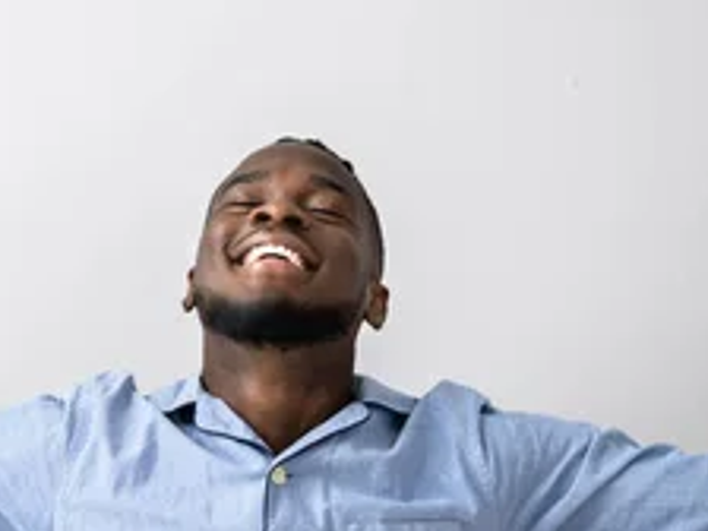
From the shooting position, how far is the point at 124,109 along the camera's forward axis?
225 cm

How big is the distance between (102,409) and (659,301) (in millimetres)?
822

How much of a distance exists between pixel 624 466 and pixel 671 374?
523mm

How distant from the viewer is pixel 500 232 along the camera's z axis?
88.8 inches

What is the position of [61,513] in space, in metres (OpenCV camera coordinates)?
(-0.28, 0.24, 1.69)

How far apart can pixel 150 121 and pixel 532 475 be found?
0.76m

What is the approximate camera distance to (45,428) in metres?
1.73

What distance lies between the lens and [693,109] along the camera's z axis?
7.38 feet

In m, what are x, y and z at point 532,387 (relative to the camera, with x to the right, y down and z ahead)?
(0.22, 0.15, 2.26)

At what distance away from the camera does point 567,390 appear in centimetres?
226

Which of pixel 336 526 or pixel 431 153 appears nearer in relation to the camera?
pixel 336 526

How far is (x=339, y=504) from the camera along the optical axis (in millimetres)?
1677

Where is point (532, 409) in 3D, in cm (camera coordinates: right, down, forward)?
(22, 18, 226)

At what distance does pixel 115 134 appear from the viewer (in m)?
2.25

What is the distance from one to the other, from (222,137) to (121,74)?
150 millimetres

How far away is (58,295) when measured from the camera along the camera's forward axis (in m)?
2.25

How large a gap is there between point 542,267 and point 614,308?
4.1 inches

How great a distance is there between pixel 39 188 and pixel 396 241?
457mm

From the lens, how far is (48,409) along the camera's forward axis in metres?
1.75

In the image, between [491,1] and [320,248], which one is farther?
[491,1]

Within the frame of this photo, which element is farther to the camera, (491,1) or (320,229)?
(491,1)
